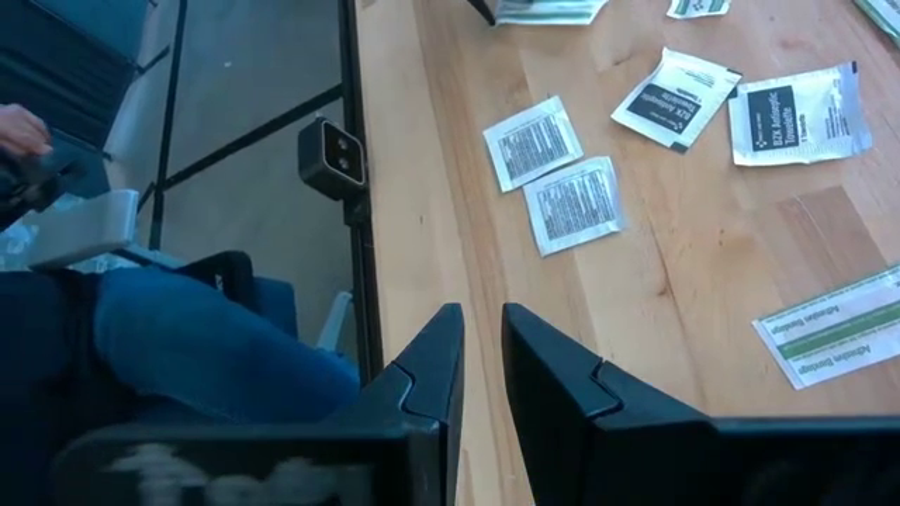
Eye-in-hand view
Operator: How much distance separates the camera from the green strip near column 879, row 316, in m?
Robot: Maybe 0.201 metres.
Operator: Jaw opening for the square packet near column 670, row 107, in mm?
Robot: Approximately 45 millimetres.
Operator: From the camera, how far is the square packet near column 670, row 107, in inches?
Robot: It's roughly 10.6 inches from the lens.
